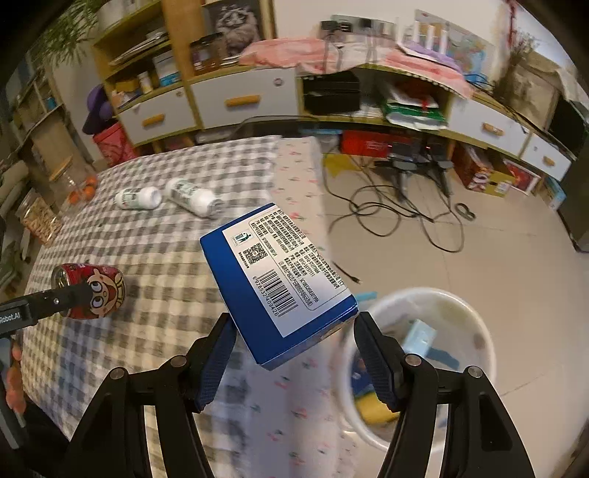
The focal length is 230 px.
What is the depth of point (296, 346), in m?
0.096
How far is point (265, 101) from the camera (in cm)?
61.6
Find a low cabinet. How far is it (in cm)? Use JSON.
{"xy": [243, 99], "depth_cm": 60.0}
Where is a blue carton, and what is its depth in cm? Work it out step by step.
Pixel: (279, 279)
Opposite edges: (227, 308), (321, 254)
Span in the image = √((321 − 227)² + (308 − 254)²) = 108 px
True span ≈ 5.5 cm
Distance = focal length × true span ÷ span in the image = 230 × 5.5 ÷ 108 = 11.7 cm
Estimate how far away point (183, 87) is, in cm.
55.1
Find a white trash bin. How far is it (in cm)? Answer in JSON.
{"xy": [475, 331], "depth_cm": 19.4}
